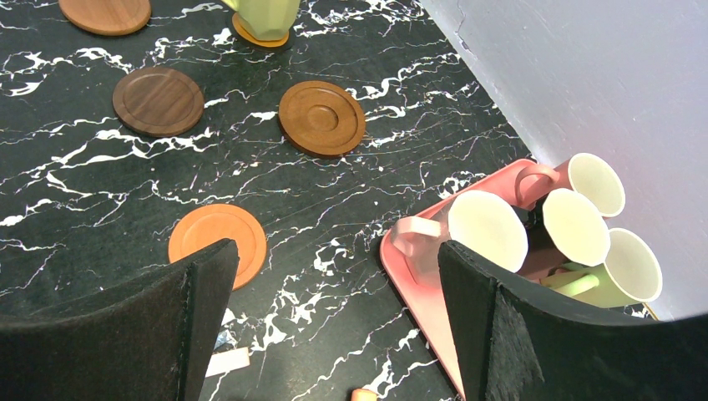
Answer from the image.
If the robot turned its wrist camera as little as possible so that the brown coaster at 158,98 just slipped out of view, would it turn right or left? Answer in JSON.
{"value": "right"}
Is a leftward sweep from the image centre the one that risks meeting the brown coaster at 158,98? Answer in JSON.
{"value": "yes"}
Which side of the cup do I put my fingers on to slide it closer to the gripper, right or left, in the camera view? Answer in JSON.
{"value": "right"}
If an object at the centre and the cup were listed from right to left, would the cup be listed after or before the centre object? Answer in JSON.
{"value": "before"}
